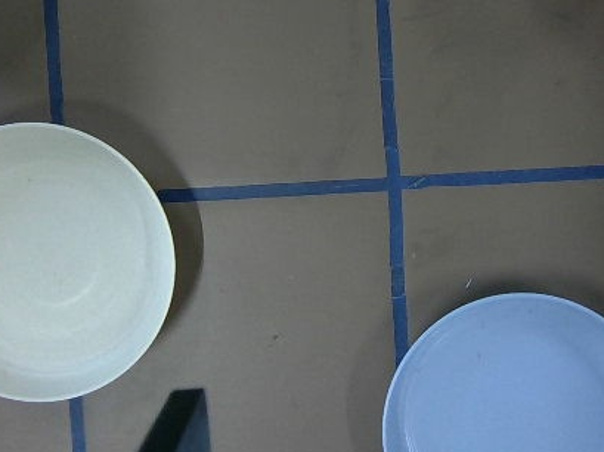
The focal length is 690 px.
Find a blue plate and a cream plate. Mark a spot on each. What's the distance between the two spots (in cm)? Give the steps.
Blue plate: at (523, 405), depth ≈ 51.0 cm
Cream plate: at (34, 260), depth ≈ 50.6 cm
Gap in the image plane ≈ 37.8 cm
Depth gap = 51.0 - 50.6 = 0.4 cm
Straight-line distance = sqrt(gap in the image plane^2 + depth gap^2) = sqrt(37.8^2 + 0.4^2) = 37.8 cm
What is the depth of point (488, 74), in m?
0.504
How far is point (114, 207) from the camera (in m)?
0.500
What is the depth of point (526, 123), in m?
0.505
